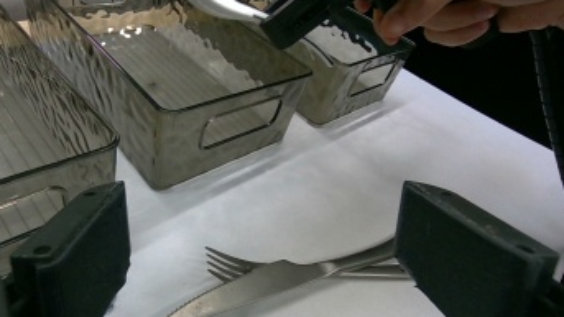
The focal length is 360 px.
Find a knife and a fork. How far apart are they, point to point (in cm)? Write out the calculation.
Knife: pixel (280, 276), depth ≈ 22.8 cm
Fork: pixel (229, 268), depth ≈ 23.4 cm
Difference across the image ≈ 3.3 cm
Depth difference = 23.4 - 22.8 = 0.6 cm
Straight-line distance = sqrt(difference across the image^2 + depth difference^2) = sqrt(3.3^2 + 0.6^2) = 3.4 cm
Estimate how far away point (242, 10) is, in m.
0.23
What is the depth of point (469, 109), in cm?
51.5
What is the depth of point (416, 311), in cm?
25.0
